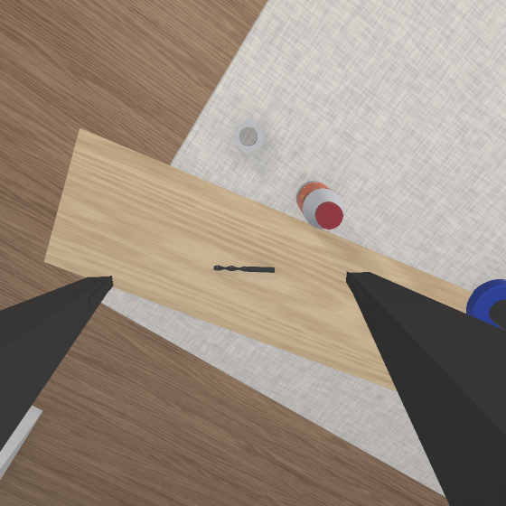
How should I move, left or right, to get my gripper in line with point (x=299, y=233)?
[1] right [2] left
1
Based on the hand-eye camera, up or down to aim at the nut?
[1] down [2] up
2
Point (x=160, y=164) is the target. How far do I shift sideways and vertically to align?
[1] left: 0.123m, up: 0.001m [2] right: 0.123m, up: 0.001m
1
Which gripper-frame move puts the fingers right at point (x=257, y=85)?
[1] right: 0.012m, up: 0.104m, forward: 0.421m [2] right: 0.012m, down: 0.104m, forward: 0.421m
1
Gripper pointing at the bottle with under 0.04m of offset from its axis?
[1] Yes [2] No
2
How far is the bottle from me, looking through this camera?
[1] 1.530m [2] 0.436m [3] 0.816m
2
